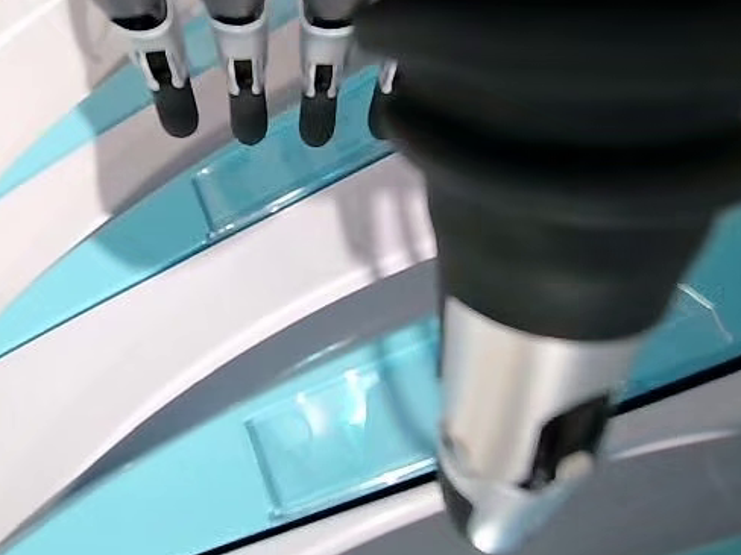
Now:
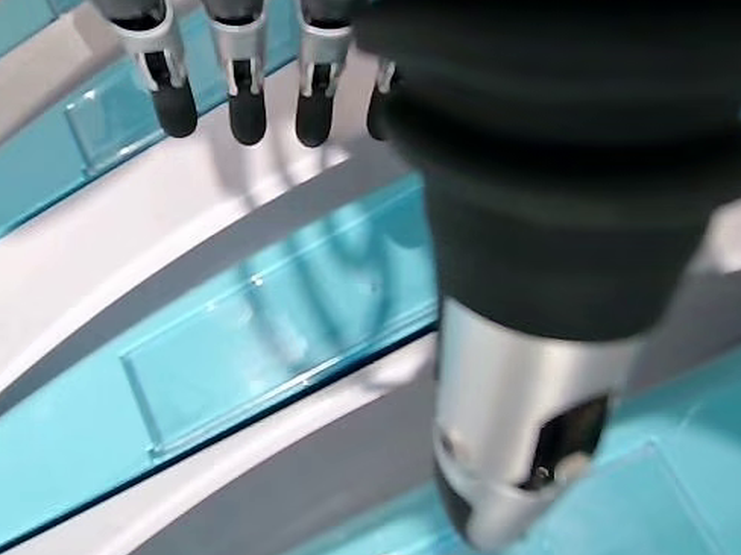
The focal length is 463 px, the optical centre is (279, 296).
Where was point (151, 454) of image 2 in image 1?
[271, 516]
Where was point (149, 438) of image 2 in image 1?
[270, 502]
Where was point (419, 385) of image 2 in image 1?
hidden
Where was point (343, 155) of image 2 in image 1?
hidden
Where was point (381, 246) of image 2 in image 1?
hidden
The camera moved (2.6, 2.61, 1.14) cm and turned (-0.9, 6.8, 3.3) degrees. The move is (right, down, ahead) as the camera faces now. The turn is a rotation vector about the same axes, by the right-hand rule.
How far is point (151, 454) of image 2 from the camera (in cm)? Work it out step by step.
Same point in image 1: (271, 516)
Lens distortion: small
With the camera's turn undone = (271, 516) rotated by (0.9, -6.8, -3.3) degrees = (228, 510)
Disparity in x = 228 - 151 = 77 px
Pixels from centre = 228 - 279 = -51 px
Depth = (focal length * move right - pixels from centre * move ahead) / disparity = (463 * 2.6 - (-51) * 1.14) / 77 = (1203.8 - (-58.14)) / 77 = 1261.94 / 77 = 16.4 cm
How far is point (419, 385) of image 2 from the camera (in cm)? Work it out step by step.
Same point in image 1: hidden, so can't triangulate
Depth ~ 15.4 cm
